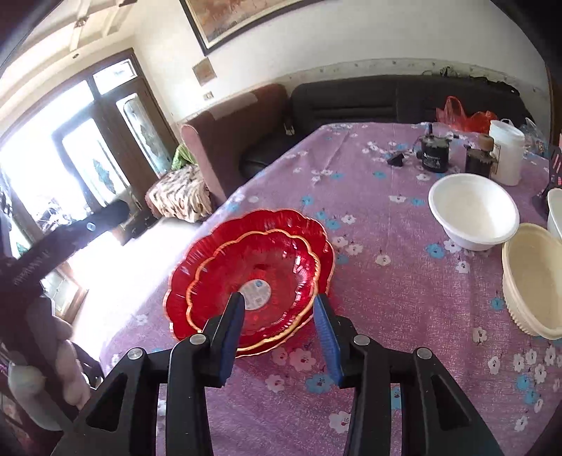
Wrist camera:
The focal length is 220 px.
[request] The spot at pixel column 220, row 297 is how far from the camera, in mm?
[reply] 260 millimetres from the camera.
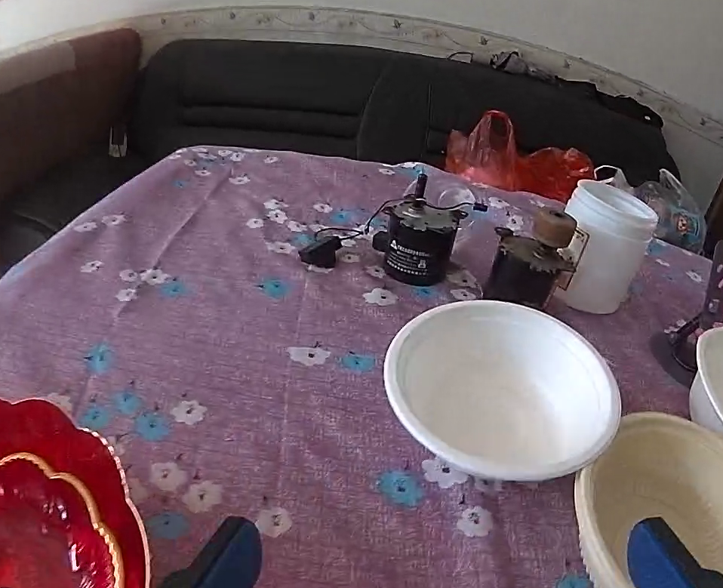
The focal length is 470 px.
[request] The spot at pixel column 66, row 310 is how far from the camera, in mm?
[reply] 321 millimetres from the camera.
